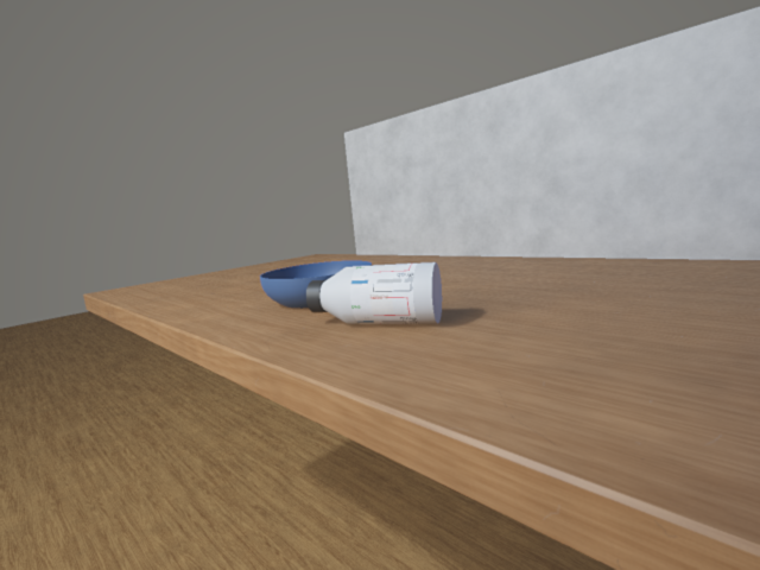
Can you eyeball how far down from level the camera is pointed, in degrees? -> Around 10°.
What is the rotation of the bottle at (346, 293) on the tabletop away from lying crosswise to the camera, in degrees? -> Around 17°.
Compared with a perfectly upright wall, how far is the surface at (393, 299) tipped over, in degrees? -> Around 1°.
